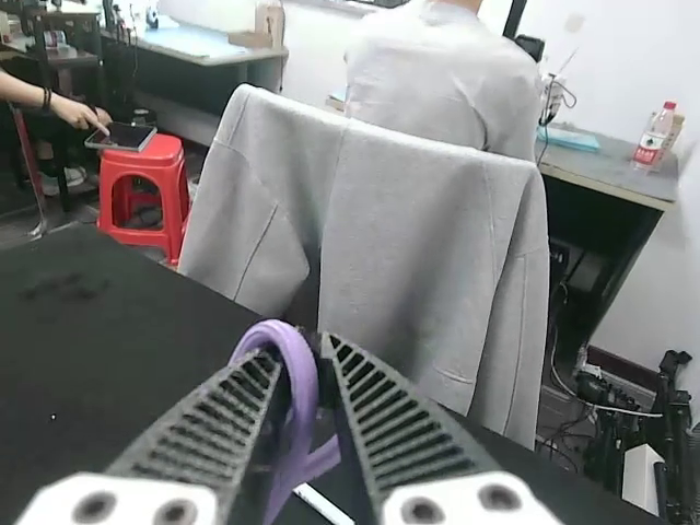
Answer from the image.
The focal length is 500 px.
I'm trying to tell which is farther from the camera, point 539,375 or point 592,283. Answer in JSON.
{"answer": "point 592,283"}
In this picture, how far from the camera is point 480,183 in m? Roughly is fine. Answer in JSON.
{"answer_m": 0.6}
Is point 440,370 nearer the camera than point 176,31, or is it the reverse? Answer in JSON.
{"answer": "point 440,370"}
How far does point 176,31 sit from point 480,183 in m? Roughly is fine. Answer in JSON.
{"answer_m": 2.0}
